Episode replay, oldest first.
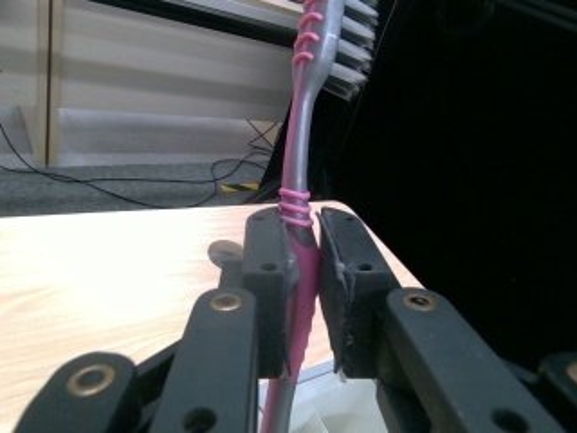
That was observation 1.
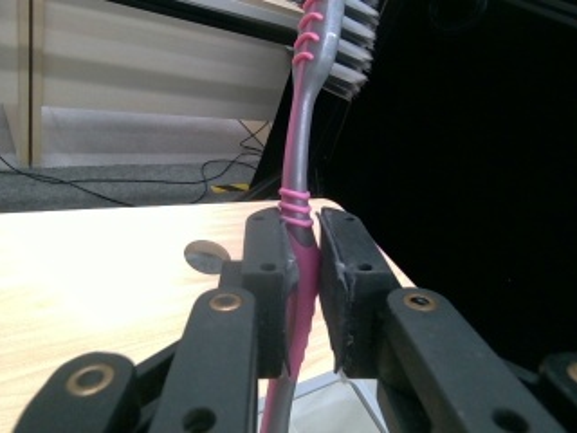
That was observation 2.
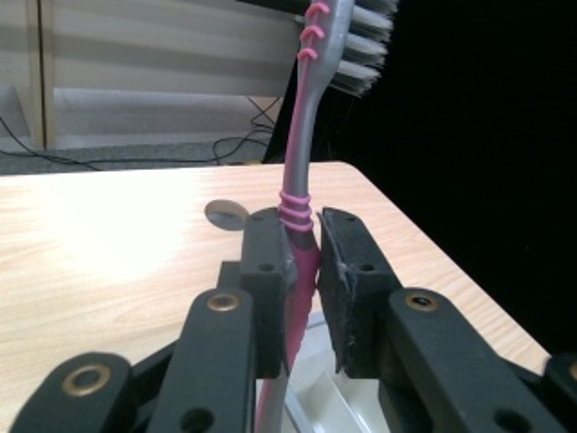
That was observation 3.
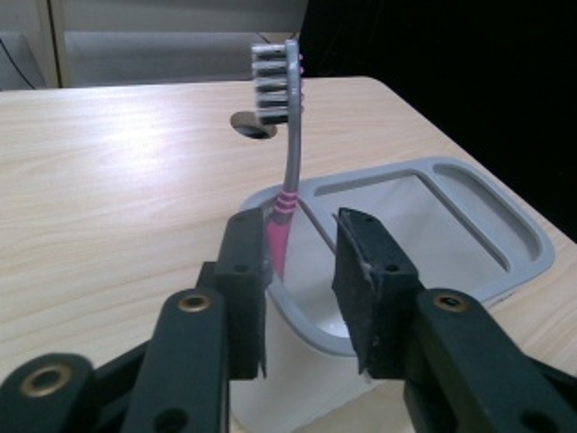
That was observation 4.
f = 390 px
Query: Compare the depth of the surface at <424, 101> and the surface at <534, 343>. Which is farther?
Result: Of the surface at <424, 101> and the surface at <534, 343>, the one farther from the camera is the surface at <424, 101>.
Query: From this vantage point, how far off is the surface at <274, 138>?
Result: The camera is separated from the surface at <274, 138> by 39.6 centimeters.
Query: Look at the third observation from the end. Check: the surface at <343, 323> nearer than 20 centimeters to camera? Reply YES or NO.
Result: YES
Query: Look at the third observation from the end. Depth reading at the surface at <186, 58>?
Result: The range from the camera to the surface at <186, 58> is 143.6 centimeters.
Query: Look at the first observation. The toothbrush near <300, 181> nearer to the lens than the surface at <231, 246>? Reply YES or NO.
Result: YES
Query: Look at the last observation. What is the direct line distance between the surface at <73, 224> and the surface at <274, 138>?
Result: A string stretched from the surface at <73, 224> to the surface at <274, 138> would measure 21.1 centimeters.
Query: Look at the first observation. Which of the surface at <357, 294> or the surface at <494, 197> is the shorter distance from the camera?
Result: Comparing how far the surface at <357, 294> and the surface at <494, 197> are from the camera, the nearer is the surface at <357, 294>.
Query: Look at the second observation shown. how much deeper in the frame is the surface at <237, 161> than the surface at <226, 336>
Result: Compared with the surface at <226, 336>, the surface at <237, 161> is farther from the lens by 201.2 centimeters.
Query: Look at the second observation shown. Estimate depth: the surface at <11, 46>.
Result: Along the camera's viewing axis, the surface at <11, 46> is 106.5 centimeters out.
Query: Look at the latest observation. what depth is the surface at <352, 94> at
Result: The image puts the surface at <352, 94> at a depth of 51.5 centimeters.
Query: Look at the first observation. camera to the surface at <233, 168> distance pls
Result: As far as I can tell, the surface at <233, 168> is 200.1 centimeters from the camera.
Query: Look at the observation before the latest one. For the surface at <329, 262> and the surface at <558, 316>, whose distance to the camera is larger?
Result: Out of the surface at <329, 262> and the surface at <558, 316>, the one further from the camera is the surface at <558, 316>.
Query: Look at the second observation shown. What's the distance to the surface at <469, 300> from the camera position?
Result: Looking through the camera, the surface at <469, 300> is about 108.1 centimeters away.
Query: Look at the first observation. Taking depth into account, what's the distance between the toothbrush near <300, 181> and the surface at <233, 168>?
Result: The 3D distance between the toothbrush near <300, 181> and the surface at <233, 168> comes to 194.2 centimeters.
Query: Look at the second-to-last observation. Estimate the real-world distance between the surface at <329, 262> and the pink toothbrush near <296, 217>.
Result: Measured in 3D, the distance from the surface at <329, 262> to the pink toothbrush near <296, 217> is 1.3 centimeters.
